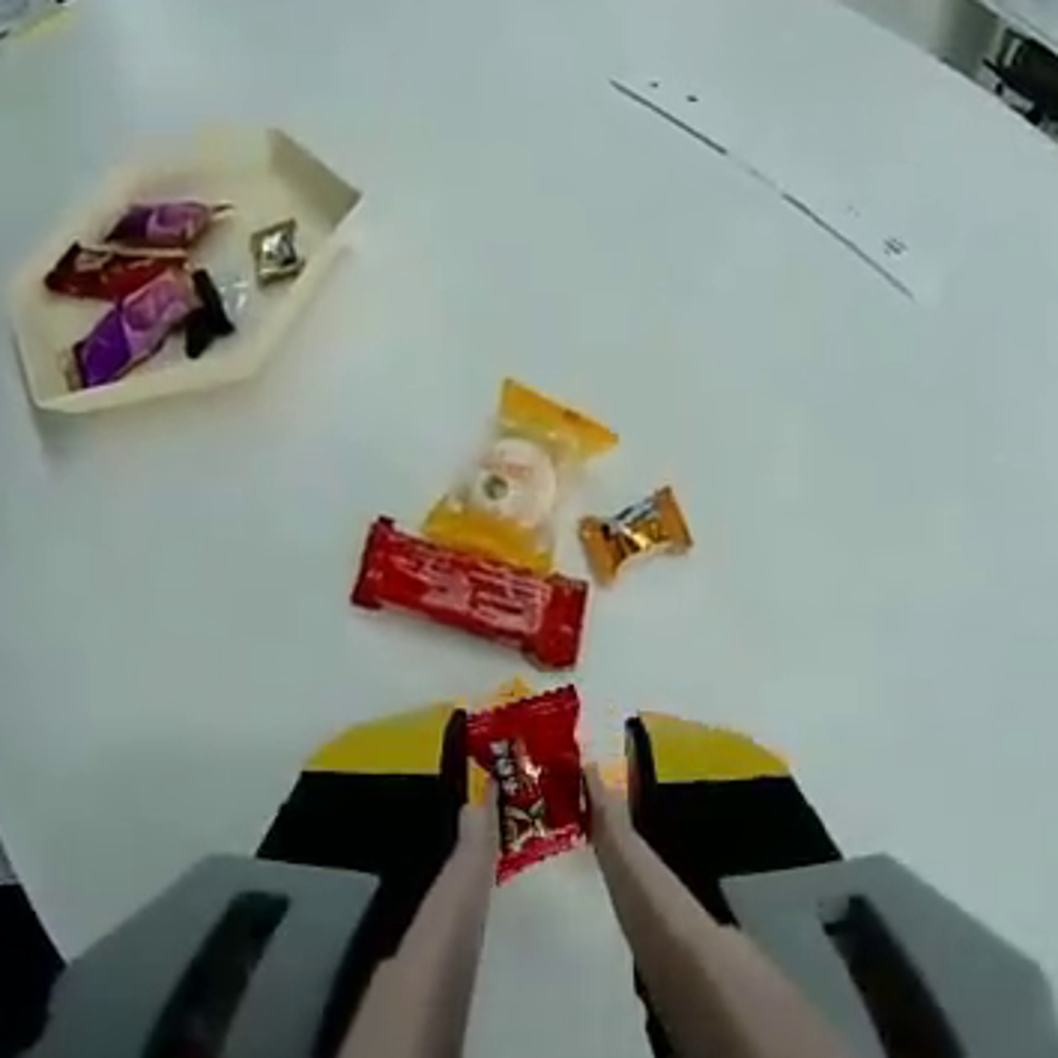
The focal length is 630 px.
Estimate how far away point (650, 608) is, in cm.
23.6
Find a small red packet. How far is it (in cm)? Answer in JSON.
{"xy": [530, 784], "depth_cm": 12.2}
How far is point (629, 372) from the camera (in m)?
0.295
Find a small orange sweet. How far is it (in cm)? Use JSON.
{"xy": [635, 530], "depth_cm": 24.2}
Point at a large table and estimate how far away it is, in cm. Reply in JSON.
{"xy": [862, 494], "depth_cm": 27.1}
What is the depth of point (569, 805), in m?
0.120
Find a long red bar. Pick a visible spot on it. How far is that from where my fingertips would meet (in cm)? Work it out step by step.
Where the fingertips would meet: at (607, 697), depth: about 12.8 cm
Long red bar: at (470, 596), depth: about 22.1 cm
Ahead = object depth - fingertip depth = 22.1 - 12.8 = 9.3 cm
Right of the fingertips: about -4.1 cm
Down from the fingertips: about 0.1 cm
Distance = sqrt(ahead^2 + right^2 + down^2) = sqrt(9.3^2 + (-4.1)^2 + 0.1^2) = 10.2 cm
